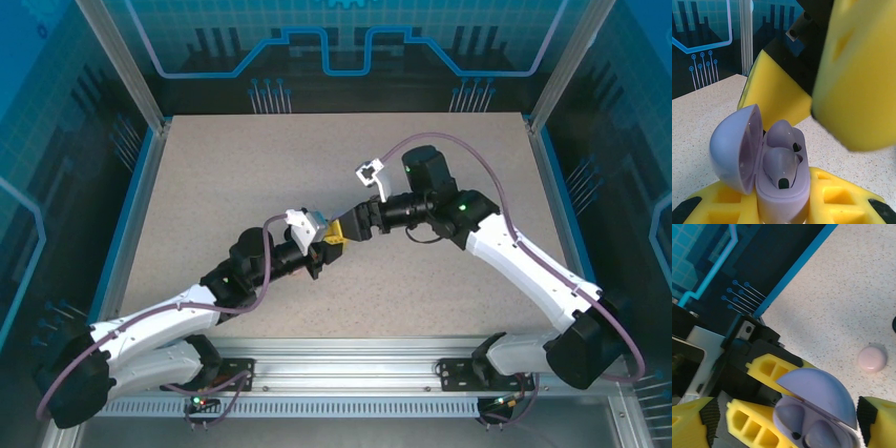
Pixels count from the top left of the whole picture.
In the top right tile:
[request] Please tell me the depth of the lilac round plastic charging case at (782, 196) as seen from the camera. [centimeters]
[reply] Looks like 5.8 cm.
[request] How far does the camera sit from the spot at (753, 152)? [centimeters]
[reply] That's 7.2 cm.
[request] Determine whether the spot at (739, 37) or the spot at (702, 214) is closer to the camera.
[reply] I'd say the spot at (702, 214).
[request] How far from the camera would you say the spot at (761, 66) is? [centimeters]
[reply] 11.5 cm or so.
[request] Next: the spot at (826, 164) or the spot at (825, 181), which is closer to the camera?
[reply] The spot at (825, 181) is closer.
